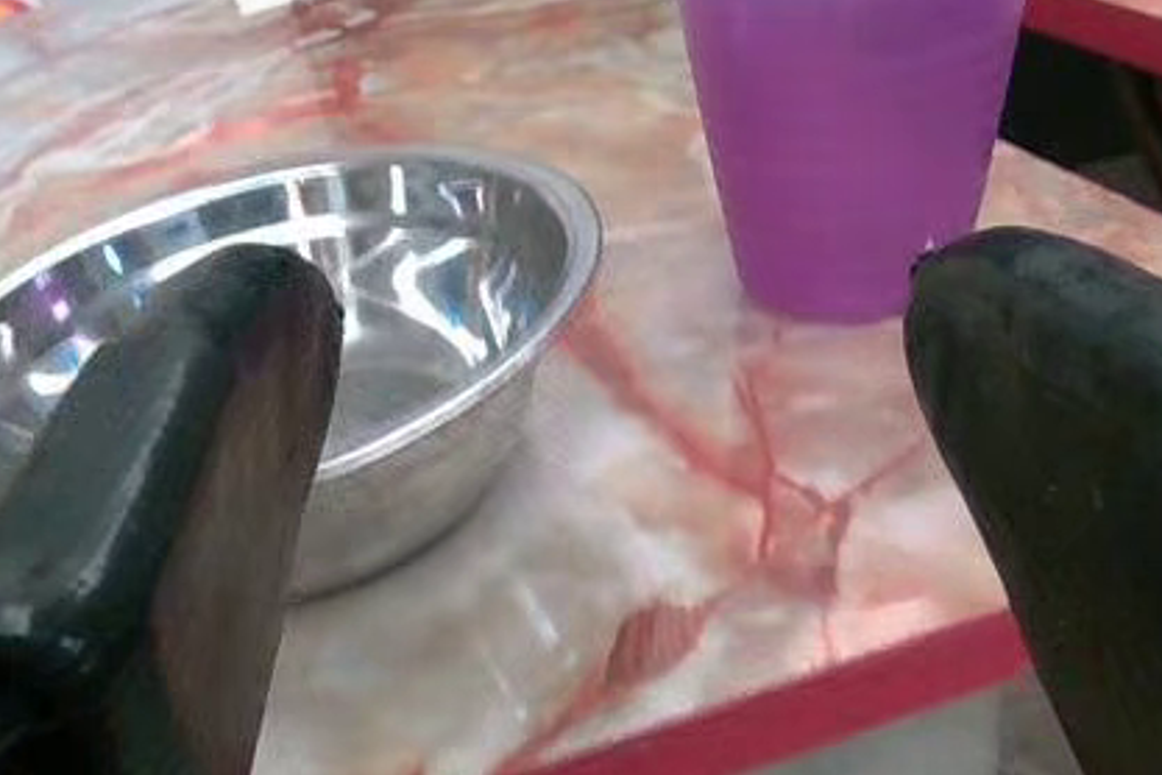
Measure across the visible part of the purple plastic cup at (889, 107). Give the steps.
Physical size: about 6.8 cm
Edges: (700, 107), (1001, 107)
Apparent size = 1001 - 700 = 301 px
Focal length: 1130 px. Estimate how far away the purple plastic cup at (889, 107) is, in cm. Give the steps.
Distance from the camera = focal length * physical size / apparent size = 1130 * 6.8 / 301 = 25.5 cm
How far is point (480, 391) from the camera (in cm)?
21.4
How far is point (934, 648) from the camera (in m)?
0.203
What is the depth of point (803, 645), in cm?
20.6
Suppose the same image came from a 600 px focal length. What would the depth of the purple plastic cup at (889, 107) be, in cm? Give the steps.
Distance from the camera = focal length * physical size / apparent size = 600 * 6.8 / 301 = 13.6 cm
